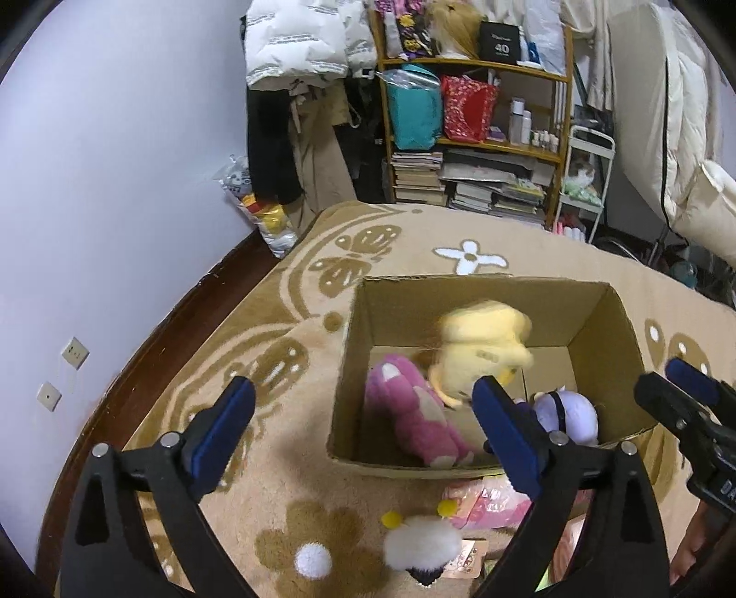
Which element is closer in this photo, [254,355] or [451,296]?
[451,296]

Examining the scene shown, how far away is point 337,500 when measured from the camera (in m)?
0.21

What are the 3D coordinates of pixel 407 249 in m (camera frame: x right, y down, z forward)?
(0.068, -0.080, 0.439)

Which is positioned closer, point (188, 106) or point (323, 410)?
point (323, 410)

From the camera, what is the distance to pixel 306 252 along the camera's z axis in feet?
1.63

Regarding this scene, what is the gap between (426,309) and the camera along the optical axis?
249 mm

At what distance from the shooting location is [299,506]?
0.20 m

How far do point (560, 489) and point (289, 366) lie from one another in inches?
11.80

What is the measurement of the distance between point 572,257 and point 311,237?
0.49 meters

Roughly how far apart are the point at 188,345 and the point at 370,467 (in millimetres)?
1090

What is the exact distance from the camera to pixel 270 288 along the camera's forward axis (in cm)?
43.5

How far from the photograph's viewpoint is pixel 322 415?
267 millimetres

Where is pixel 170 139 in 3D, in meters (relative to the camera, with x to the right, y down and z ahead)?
(-0.683, -0.570, 0.708)

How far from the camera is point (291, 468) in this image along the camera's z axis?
0.23 metres

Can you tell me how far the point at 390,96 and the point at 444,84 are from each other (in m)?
0.20

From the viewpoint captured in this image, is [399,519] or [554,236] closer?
[399,519]

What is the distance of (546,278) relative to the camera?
20.5 cm

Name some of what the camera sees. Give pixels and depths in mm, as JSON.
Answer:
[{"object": "yellow plush", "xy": [483, 342], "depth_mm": 205}, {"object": "patterned rug", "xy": [542, 267], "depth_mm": 382}, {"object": "white fluffy toy", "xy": [422, 539], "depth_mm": 149}, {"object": "open cardboard box", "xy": [487, 294], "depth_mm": 226}, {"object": "pink plush", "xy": [413, 415], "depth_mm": 203}]
